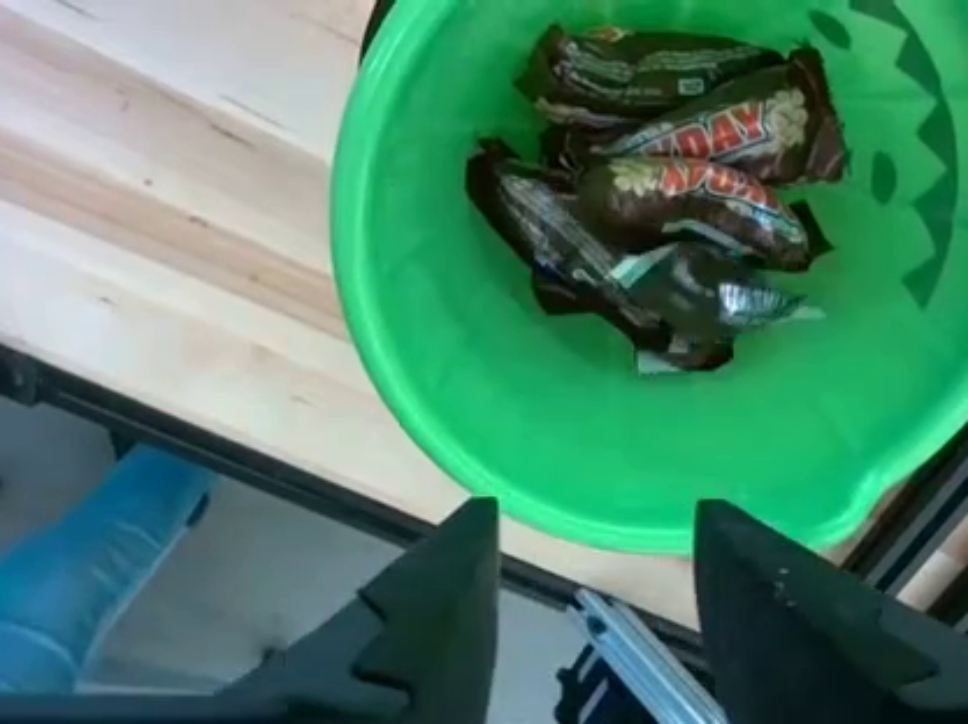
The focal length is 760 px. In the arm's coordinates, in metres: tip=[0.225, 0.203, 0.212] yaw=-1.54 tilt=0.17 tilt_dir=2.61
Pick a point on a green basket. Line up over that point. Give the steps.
Green basket: pixel (699, 258)
Spot straight below the gripper: (622, 250)
Error right in the image ~ 0.024 m
Error up in the image ~ -0.002 m
Image right, in the arm's axes = (cos(yaw), sin(yaw)) = (cos(-1.54), sin(-1.54)) = (0.031, -1.000)
Image up, in the arm's axes = (-sin(yaw), cos(yaw)) = (1.000, 0.031)
Move = error right * image right + error up * image up = 0.024 * (0.031, -1.000) + (-0.002) * (1.000, 0.031) = (-0.001, -0.024) m
Target = tip + move = (0.225, 0.203) + (-0.001, -0.024) = (0.224, 0.179) m
Distance to move = sqrt((-0.001)**2 + (-0.024)**2) = 0.024 m
Lined up before moving (within 0.02 m)? 0.024 >= 0.02, so no
